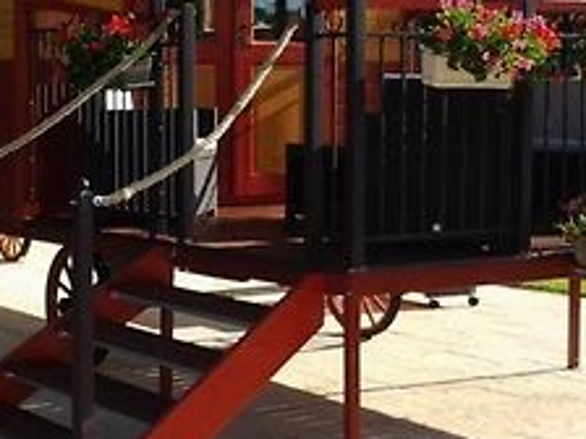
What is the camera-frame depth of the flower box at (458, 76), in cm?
568.0
